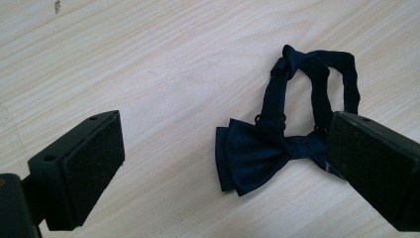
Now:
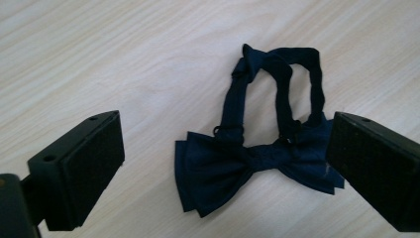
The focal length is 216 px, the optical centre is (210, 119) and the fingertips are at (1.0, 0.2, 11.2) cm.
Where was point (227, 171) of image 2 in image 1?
[265, 156]
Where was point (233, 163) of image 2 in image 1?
[271, 149]
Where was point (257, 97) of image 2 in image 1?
[293, 93]
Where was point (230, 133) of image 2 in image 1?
[272, 120]
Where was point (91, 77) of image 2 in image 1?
[143, 66]
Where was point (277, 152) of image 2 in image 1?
[313, 142]
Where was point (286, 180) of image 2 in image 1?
[318, 171]
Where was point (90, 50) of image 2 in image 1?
[144, 42]
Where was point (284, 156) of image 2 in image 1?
[319, 146]
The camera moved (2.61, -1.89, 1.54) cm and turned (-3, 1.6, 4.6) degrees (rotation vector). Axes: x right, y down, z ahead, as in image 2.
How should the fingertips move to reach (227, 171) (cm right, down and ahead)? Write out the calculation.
Same point in image 1: (265, 156)
Lens distortion: small
Without the rotation = (265, 156) rotated by (3, -1.6, -4.6) degrees = (261, 140)
Disparity in x = 261 − 227 = 34 px
Pixels from centre = 261 − 210 = 51 px
Depth = (focal length × move right − pixels from centre × move ahead) ÷ disparity = (216 × 2.61 − 51 × 1.54) ÷ 34 = (563.76 − 78.54) ÷ 34 = 485.22 ÷ 34 = 14.3 cm
Right of the camera = (x − centre x) × depth ÷ focal length = (227 − 210) × 14.3 ÷ 216 = 1.1 cm
Down from the camera = (y − centre y) × depth ÷ focal length = (171 − 119) × 14.3 ÷ 216 = 3.4 cm
From the fingertips = (right, down, depth) − fingertips = (1.1, 3.4, 14.3) − (1.0, 0.2, 11.2) = (0.1, 3.2, 3.1) cm
Between the fingers? no
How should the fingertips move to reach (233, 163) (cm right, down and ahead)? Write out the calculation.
Same point in image 1: (271, 149)
Lens distortion: small
Without the rotation = (271, 149) rotated by (3, -1.6, -4.6) degrees = (266, 133)
Disparity in x = 266 − 233 = 33 px
Pixels from centre = 266 − 210 = 56 px
Depth = (focal length × move right − pixels from centre × move ahead) ÷ disparity = (216 × 2.61 − 56 × 1.54) ÷ 33 = (563.76 − 86.24) ÷ 33 = 477.52 ÷ 33 = 14.5 cm
Right of the camera = (x − centre x) × depth ÷ focal length = (233 − 210) × 14.5 ÷ 216 = 1.5 cm
Down from the camera = (y − centre y) × depth ÷ focal length = (163 − 119) × 14.5 ÷ 216 = 3.0 cm
From the fingertips = (right, down, depth) − fingertips = (1.5, 3.0, 14.5) − (1.0, 0.2, 11.2) = (0.5, 2.8, 3.3) cm
Between the fingers? no
